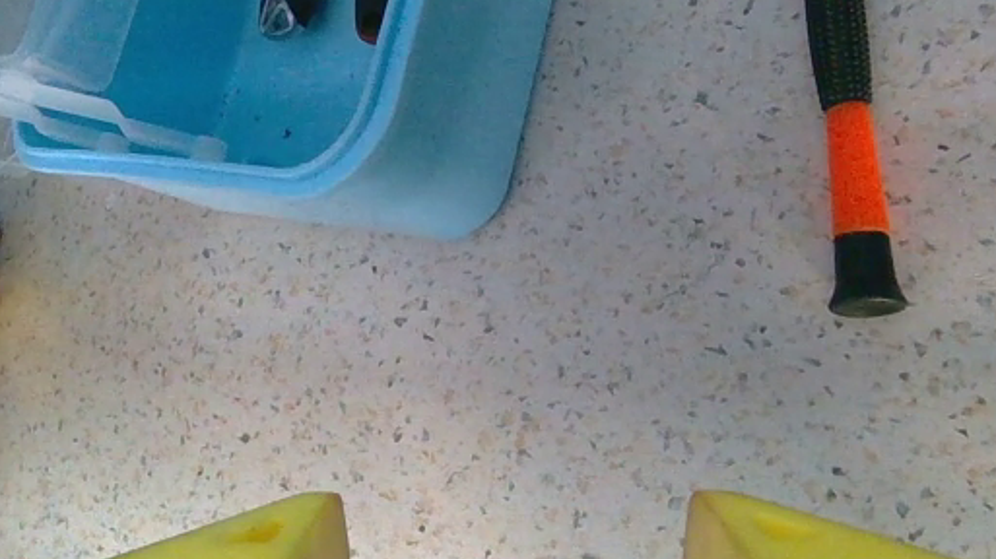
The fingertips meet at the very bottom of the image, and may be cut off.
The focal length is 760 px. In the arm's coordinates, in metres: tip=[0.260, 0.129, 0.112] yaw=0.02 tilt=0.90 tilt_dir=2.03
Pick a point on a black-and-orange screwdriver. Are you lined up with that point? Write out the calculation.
Black-and-orange screwdriver: at (845, 88)
Spot straight below the gripper: (717, 520)
Offset right in the picture ≈ 0.042 m
Offset up in the picture ≈ 0.096 m
Picture right, in the arm's axes = (cos(yaw), sin(yaw)) = (cos(0.02), sin(0.02)) = (1.000, 0.020)
Picture up, in the arm's axes = (-sin(yaw), cos(yaw)) = (-0.020, 1.000)
Move = offset right × picture right + offset up × picture up = 0.042 × (1.000, 0.020) + 0.096 × (-0.020, 1.000) = (0.040, 0.097) m
Target = tip + move = (0.260, 0.129) + (0.040, 0.097) = (0.300, 0.226) m
Distance to move = √(0.040² + 0.097²) = 0.105 m
Lined up (within 0.02 m)? 0.105 ≥ 0.02, so no
